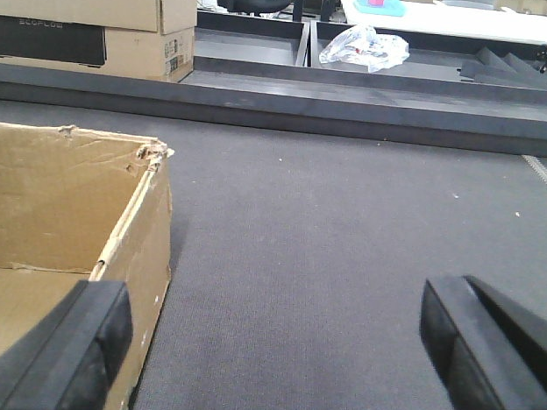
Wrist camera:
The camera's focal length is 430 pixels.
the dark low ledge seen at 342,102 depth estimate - 0.825 m.
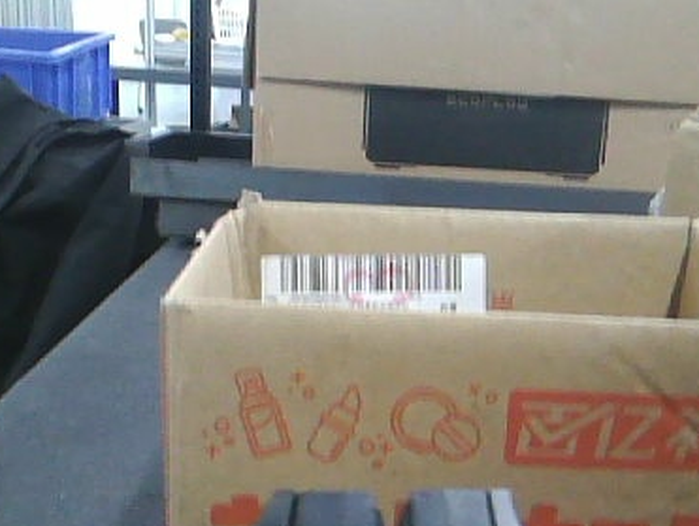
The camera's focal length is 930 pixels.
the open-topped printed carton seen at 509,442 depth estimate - 0.232 m.
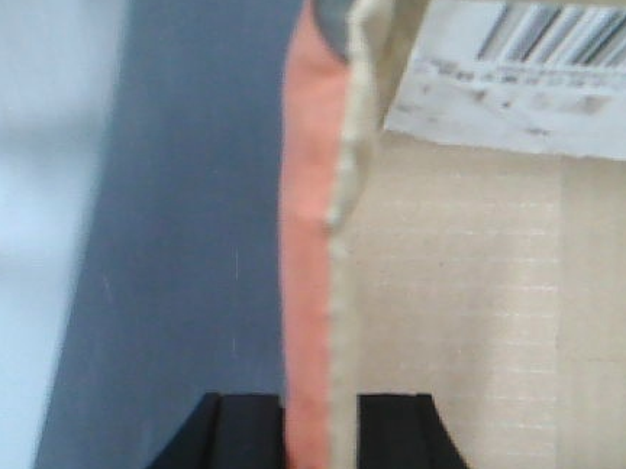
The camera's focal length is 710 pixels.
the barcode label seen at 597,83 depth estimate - 0.168 m.
